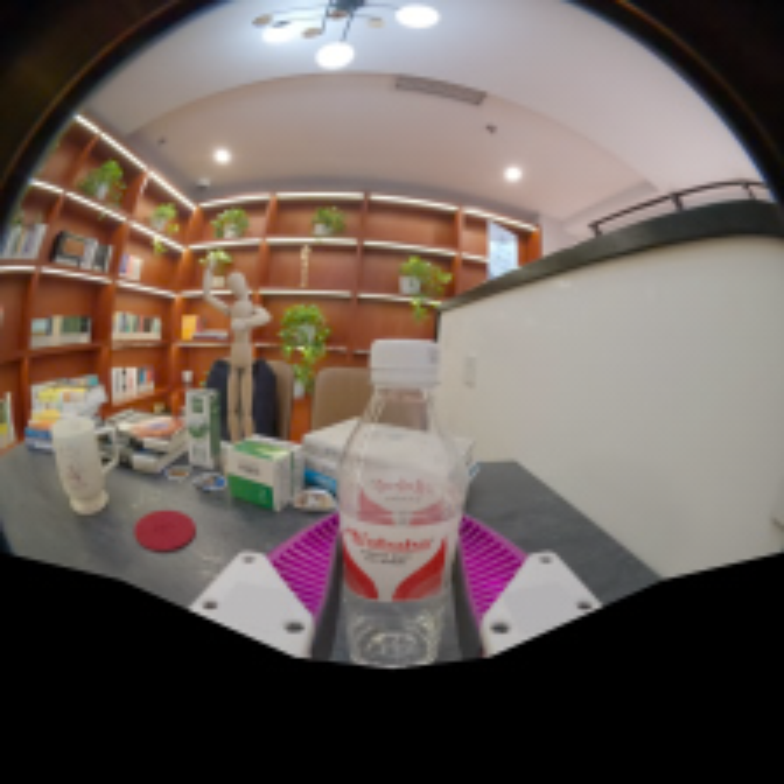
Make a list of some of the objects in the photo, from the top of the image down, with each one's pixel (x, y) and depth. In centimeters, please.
- green potted plant: [327, 218], 207.6 cm
- green potted plant: [162, 218], 154.9 cm
- green potted plant: [232, 222], 196.1 cm
- green potted plant: [215, 257], 202.6 cm
- green potted plant: [418, 278], 220.0 cm
- wooden mannequin figure: [246, 316], 41.8 cm
- book: [190, 323], 210.4 cm
- green potted plant: [306, 330], 214.8 cm
- brown chair: [285, 376], 106.9 cm
- brown chair: [341, 393], 102.1 cm
- green and white box: [201, 407], 43.0 cm
- green and white box: [264, 474], 35.7 cm
- red round coaster: [162, 530], 25.3 cm

